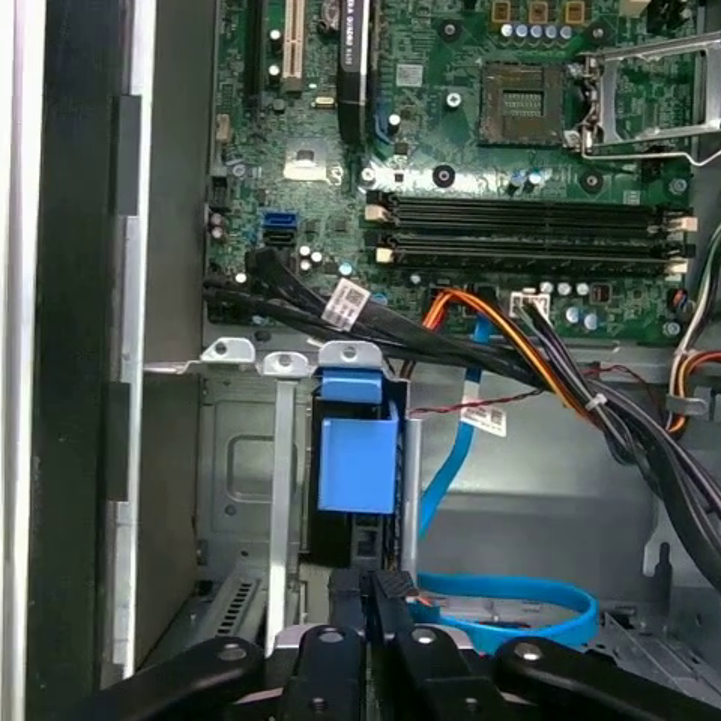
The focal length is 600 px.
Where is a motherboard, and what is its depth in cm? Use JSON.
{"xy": [397, 149], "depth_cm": 30.3}
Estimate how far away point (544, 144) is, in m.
0.299
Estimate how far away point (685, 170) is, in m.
0.298
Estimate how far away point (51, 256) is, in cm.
15.2
